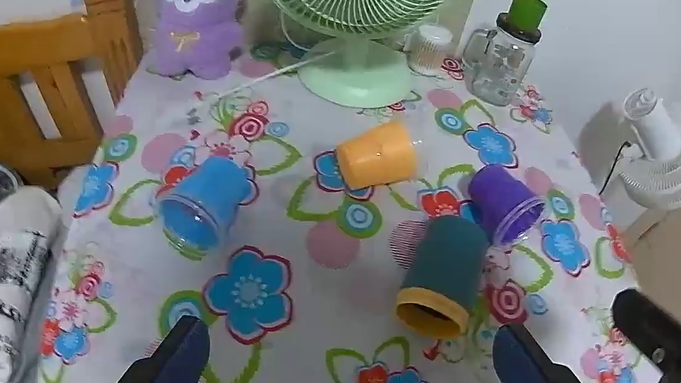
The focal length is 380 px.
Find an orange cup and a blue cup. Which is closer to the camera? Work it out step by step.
Orange cup: pixel (380, 155), depth ≈ 38.4 cm
Blue cup: pixel (207, 185), depth ≈ 32.4 cm
Compare the depths: 32.4 < 38.4
Closer: blue cup
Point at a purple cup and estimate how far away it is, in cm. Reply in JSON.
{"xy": [505, 204], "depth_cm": 36.5}
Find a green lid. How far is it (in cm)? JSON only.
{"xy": [526, 11], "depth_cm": 43.6}
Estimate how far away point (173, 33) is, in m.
0.44
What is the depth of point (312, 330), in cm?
32.4
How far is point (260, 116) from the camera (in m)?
0.47
